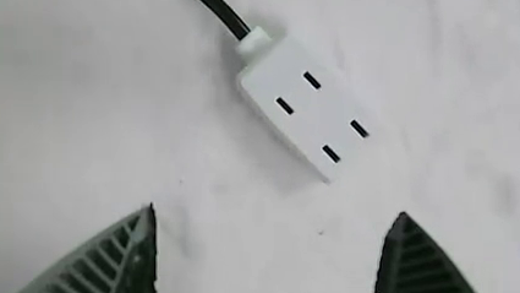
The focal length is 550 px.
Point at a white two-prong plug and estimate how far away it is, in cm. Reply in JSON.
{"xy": [310, 108], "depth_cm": 18.8}
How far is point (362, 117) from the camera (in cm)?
18.7
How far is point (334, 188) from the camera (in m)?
0.206
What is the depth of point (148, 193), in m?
0.217
